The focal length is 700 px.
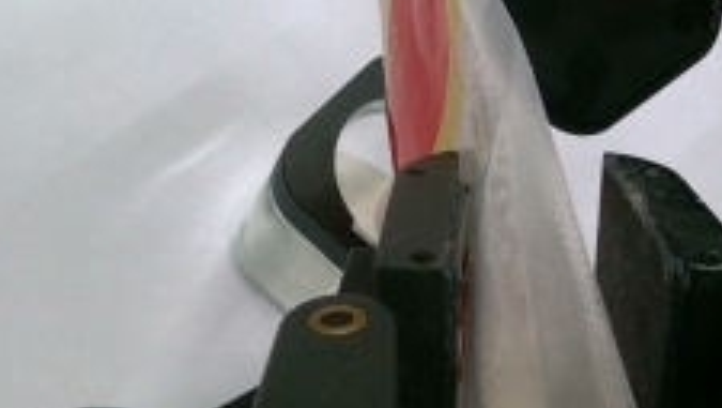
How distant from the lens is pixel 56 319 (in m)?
0.25

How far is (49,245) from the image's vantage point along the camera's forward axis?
258 millimetres

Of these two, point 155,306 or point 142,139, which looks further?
point 142,139

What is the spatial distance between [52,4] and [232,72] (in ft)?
0.23

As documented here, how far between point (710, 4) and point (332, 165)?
0.387 ft

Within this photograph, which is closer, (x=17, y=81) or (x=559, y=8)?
(x=559, y=8)

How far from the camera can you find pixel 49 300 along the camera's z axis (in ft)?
0.83

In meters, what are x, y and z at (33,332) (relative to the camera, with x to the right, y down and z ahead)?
(-0.107, 0.043, 0.247)

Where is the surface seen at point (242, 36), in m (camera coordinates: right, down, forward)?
(-0.050, -0.072, 0.311)

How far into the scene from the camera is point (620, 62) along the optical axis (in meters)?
0.21

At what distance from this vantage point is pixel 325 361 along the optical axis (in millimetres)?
69

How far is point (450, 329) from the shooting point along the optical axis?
8.0 cm

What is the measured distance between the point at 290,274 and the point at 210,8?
131 mm

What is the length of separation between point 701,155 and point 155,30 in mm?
294

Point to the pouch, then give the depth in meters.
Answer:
(521,216), 0.090 meters

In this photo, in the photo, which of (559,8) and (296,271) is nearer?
(559,8)

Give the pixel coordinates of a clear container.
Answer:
[312, 162]

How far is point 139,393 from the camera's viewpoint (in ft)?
0.82

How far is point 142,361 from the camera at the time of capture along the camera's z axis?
25.4 cm
